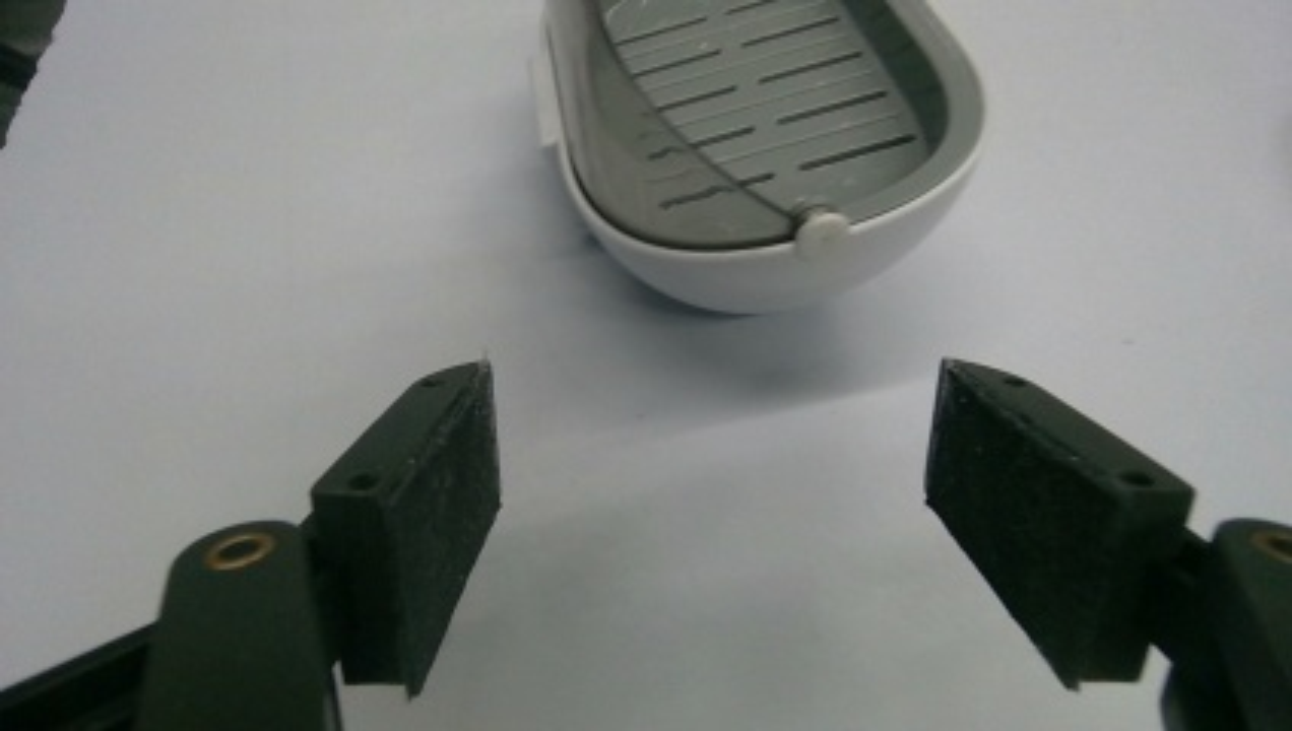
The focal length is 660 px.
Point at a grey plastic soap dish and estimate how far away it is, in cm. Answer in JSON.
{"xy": [760, 126], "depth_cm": 15.7}
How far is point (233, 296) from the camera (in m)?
0.16
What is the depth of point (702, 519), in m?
0.13
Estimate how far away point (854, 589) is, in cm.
12.9
